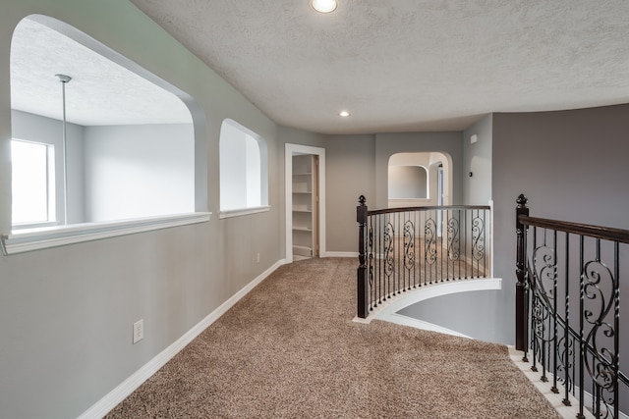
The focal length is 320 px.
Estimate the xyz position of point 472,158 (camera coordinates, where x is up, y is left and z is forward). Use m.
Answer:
(0.83, -2.56, 5.18)

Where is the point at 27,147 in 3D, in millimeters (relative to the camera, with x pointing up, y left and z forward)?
(882, 4095, 4535)

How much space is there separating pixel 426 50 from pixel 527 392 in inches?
94.1

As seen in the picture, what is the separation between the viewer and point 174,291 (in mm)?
2301

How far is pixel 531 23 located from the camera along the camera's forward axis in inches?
81.7

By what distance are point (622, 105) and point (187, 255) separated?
539 centimetres

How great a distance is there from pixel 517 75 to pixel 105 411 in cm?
401

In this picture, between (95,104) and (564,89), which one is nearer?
(564,89)

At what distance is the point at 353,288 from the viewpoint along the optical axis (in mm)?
3943

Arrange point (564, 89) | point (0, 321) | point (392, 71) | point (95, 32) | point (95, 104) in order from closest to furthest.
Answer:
point (0, 321) < point (95, 32) < point (392, 71) < point (564, 89) < point (95, 104)

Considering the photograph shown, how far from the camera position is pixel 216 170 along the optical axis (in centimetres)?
291

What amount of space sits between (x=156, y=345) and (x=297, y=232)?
4.17m

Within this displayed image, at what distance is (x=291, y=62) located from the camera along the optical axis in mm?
2676

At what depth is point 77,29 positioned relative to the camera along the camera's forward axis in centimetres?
150

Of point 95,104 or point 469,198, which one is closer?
point 95,104

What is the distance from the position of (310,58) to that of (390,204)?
717cm

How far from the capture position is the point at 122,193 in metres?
5.37

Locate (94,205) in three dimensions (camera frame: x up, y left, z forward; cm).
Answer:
(7, 369, 535)

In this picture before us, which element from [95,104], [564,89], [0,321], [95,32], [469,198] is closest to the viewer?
[0,321]

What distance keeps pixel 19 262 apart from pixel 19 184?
433 cm

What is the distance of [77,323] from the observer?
153cm

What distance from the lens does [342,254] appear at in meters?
6.01

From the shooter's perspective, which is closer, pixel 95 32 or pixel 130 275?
pixel 95 32
